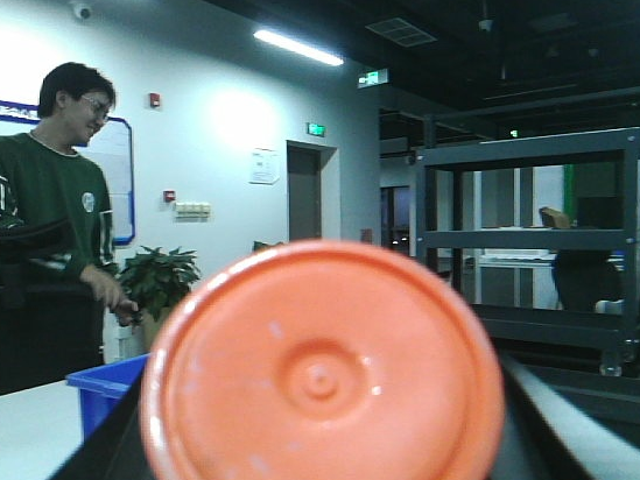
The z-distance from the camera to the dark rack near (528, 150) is 172.4 cm.
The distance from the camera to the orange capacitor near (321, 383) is 7.7 cm.
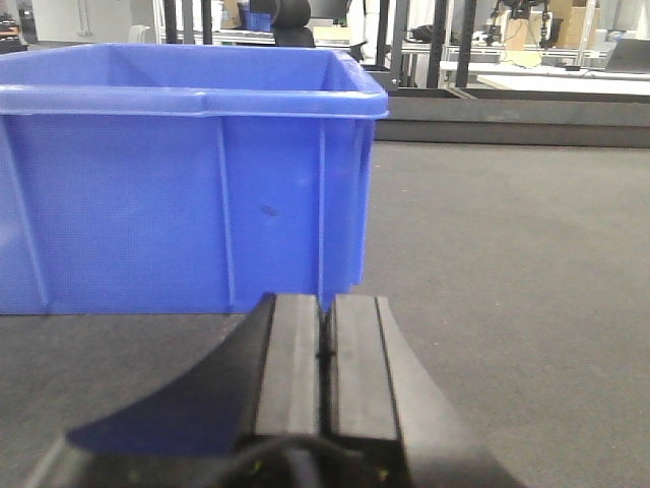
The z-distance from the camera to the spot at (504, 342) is 37.2 cm.
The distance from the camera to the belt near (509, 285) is 45.6 cm.
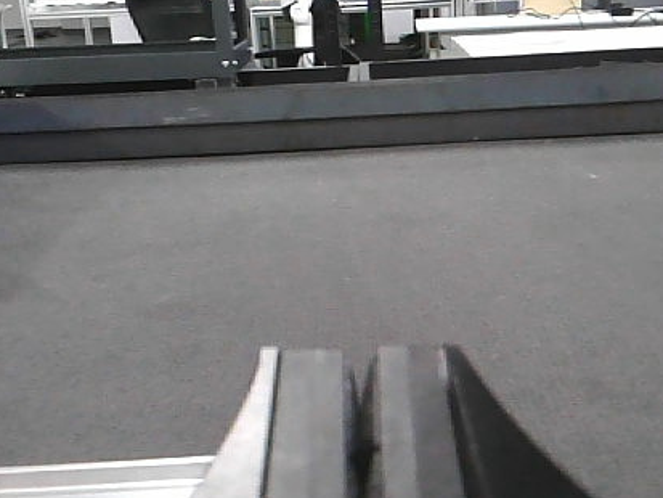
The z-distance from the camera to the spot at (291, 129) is 97.1 cm.
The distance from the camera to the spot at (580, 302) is 53.7 cm.
